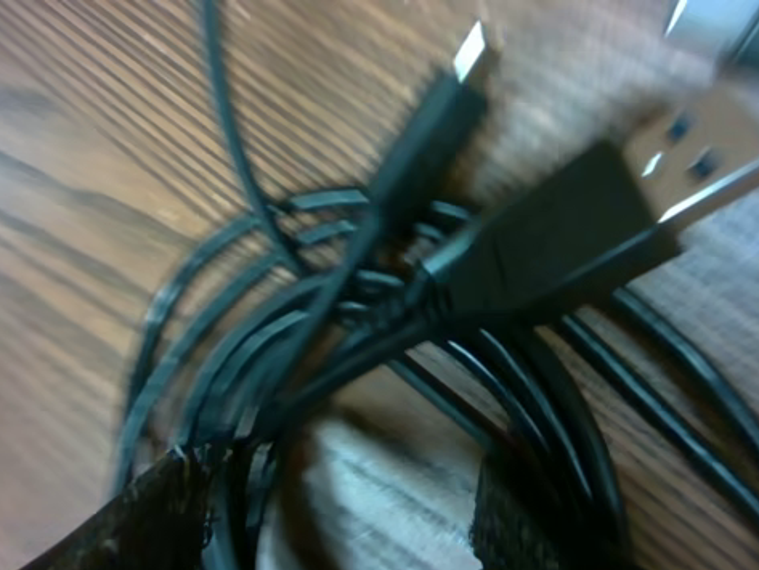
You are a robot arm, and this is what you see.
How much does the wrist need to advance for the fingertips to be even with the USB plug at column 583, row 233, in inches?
0.3
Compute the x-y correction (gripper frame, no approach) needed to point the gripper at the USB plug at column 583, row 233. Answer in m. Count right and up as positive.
(0.038, 0.044)
